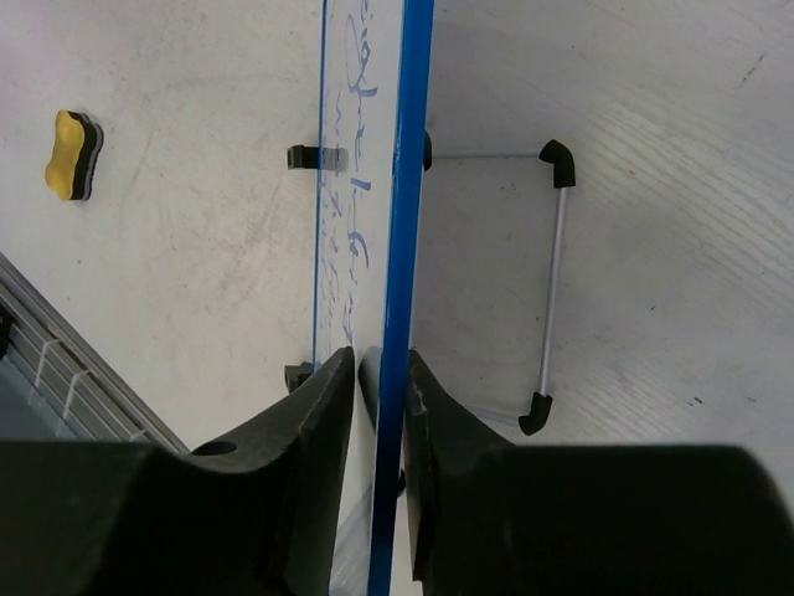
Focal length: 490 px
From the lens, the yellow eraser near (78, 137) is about 0.39 m away.
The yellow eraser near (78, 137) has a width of 0.04 m.
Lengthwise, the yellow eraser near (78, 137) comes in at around 0.07 m.
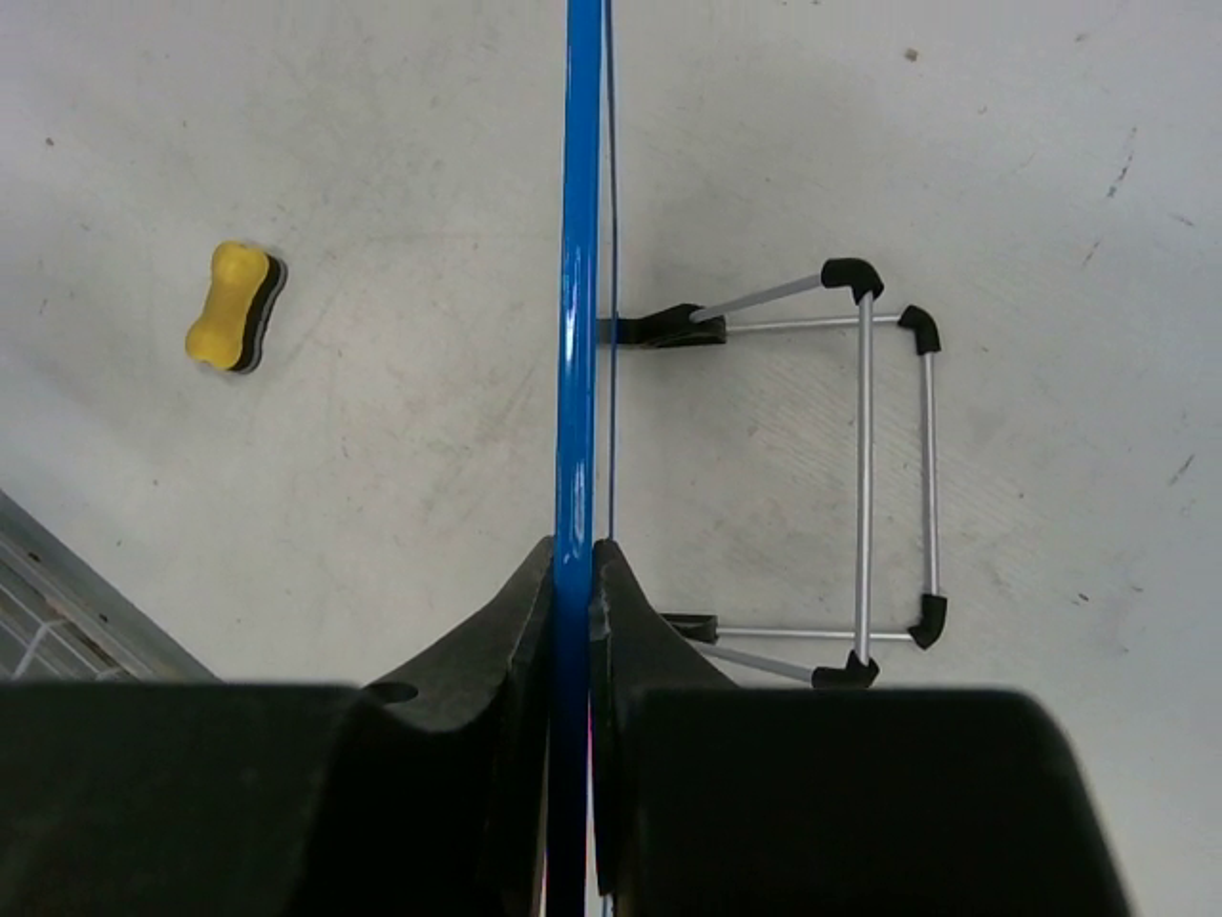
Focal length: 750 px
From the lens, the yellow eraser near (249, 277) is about 0.42 m away.
